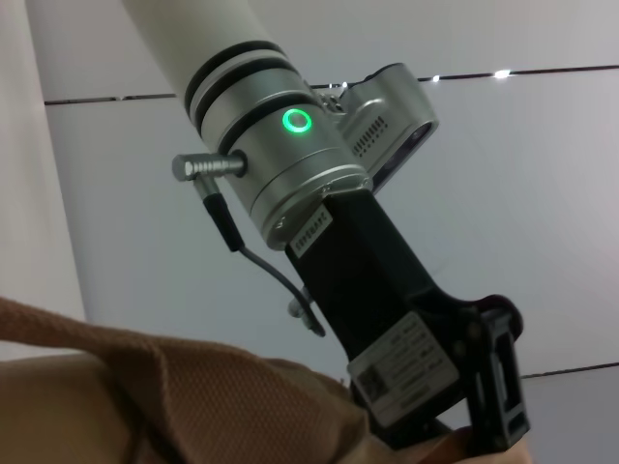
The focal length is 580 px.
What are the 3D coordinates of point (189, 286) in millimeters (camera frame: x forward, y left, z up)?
(721, 156, -66)

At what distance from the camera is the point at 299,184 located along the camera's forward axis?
222 millimetres

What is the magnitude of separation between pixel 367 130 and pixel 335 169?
78mm

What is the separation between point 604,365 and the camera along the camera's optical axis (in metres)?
0.810

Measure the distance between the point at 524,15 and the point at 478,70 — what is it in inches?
3.02

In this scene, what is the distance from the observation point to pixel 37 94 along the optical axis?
588mm

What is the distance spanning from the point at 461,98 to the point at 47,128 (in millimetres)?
460

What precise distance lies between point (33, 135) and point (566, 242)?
0.629m

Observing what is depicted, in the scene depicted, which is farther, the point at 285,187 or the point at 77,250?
the point at 77,250

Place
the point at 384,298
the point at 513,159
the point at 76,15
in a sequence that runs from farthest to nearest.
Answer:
the point at 513,159 > the point at 76,15 > the point at 384,298

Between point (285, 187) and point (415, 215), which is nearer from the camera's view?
point (285, 187)

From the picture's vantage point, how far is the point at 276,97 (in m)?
0.237

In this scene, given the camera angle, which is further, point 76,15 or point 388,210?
point 388,210

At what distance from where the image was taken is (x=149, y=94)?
657 millimetres

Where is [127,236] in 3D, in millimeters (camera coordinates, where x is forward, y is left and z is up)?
(697, 224, -4)

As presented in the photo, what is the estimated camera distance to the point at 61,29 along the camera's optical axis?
0.628 metres

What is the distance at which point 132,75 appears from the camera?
0.649m

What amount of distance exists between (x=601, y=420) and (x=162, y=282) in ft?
1.841

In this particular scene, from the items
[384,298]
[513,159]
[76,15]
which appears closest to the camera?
[384,298]

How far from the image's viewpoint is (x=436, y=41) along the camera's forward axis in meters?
0.670

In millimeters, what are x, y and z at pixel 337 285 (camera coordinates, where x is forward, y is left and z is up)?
(225, -8, -20)

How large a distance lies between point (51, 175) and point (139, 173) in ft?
0.324

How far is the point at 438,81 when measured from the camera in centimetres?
68.3
